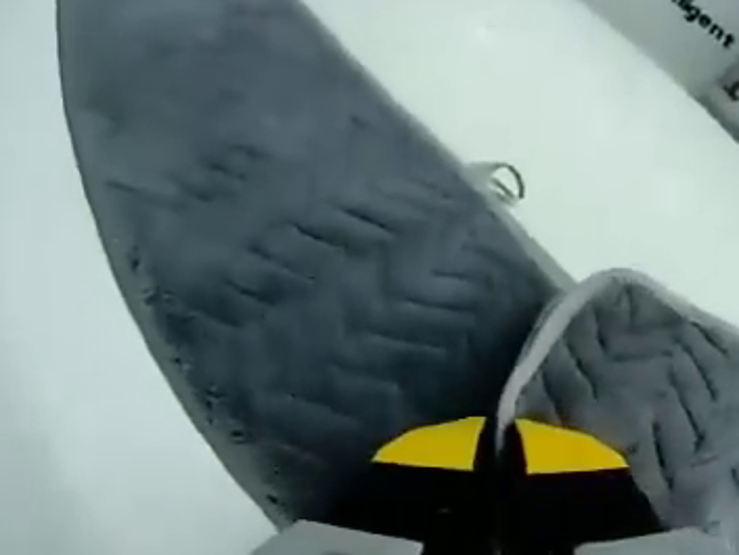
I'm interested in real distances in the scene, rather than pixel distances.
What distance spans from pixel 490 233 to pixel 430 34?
0.679 feet

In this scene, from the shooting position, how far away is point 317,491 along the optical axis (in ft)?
0.374

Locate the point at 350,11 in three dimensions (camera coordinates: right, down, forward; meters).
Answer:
(-0.025, -0.195, 0.290)

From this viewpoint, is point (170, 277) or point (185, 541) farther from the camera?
point (170, 277)

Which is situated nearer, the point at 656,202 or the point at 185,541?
the point at 185,541

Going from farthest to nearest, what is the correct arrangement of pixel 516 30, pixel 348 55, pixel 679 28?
pixel 679 28 → pixel 516 30 → pixel 348 55

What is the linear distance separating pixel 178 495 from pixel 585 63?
1.769ft

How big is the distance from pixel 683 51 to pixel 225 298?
2594mm

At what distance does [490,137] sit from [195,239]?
0.190 m

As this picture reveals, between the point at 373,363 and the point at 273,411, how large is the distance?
0.036 m

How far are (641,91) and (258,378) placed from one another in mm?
582

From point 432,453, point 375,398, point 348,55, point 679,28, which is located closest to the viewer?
point 432,453

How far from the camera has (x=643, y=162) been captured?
324mm

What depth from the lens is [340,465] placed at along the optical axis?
0.119 metres

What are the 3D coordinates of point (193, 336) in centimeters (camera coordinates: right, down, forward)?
(-5.4, 1.9, 12.7)

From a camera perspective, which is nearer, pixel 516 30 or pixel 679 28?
pixel 516 30

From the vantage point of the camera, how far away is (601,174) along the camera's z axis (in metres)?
0.282

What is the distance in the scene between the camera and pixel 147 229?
141mm

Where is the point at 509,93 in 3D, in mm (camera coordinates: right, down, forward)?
(102, -139, 300)

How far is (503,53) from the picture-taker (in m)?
0.344

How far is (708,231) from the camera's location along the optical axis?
30.3cm

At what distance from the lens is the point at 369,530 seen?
72 millimetres

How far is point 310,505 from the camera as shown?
111 millimetres
